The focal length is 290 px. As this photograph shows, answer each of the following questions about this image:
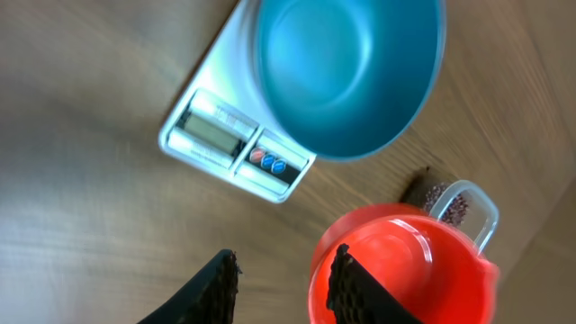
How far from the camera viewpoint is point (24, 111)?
217mm

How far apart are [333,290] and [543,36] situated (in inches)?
24.52

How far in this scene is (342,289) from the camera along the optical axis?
84mm

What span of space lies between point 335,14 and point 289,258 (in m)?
0.29

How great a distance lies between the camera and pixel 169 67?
0.25 m

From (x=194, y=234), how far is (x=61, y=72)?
0.614ft

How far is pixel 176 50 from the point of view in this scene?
0.25m

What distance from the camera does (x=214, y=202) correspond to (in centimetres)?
31.2

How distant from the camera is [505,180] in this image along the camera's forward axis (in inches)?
23.04

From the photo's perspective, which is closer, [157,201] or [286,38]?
[286,38]

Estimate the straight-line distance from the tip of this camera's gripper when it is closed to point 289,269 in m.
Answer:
0.32

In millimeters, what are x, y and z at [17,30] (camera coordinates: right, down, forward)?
(-189, -93, 202)

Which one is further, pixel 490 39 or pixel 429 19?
pixel 490 39

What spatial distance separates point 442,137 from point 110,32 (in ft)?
1.45

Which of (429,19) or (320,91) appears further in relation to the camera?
(320,91)

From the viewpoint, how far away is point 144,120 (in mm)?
256

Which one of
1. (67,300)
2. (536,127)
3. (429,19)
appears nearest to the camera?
(429,19)

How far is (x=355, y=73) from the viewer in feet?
0.95

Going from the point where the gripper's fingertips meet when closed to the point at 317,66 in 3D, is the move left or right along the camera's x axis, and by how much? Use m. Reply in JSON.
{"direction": "right", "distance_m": 0.027}

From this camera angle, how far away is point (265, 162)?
11.92 inches

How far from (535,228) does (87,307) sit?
94.5 centimetres

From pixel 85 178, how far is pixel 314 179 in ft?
0.77

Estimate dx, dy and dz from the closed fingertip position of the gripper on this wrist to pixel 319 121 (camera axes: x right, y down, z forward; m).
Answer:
(0.029, -0.074, 0.183)

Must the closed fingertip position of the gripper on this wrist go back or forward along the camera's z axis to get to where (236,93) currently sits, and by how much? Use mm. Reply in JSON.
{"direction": "forward", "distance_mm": 166}

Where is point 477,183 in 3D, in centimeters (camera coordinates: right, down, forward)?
(35.0, 3.7, 54.1)

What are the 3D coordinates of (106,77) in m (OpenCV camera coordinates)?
(-0.147, -0.069, 0.234)

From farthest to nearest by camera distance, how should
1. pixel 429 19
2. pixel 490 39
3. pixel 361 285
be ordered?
pixel 490 39, pixel 429 19, pixel 361 285
